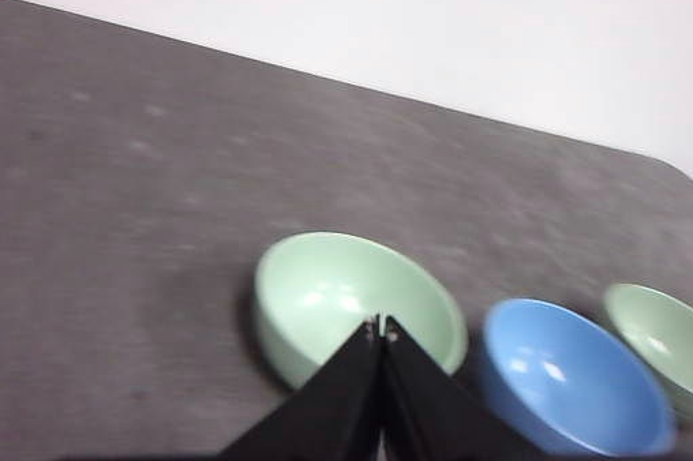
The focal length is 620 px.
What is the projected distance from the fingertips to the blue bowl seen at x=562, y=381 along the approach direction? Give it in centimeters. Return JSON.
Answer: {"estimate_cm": 29.3}
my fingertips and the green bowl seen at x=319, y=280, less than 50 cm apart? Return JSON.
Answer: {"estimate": true}
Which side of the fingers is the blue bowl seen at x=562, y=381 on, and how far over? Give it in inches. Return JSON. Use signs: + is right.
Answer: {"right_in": 5.4}
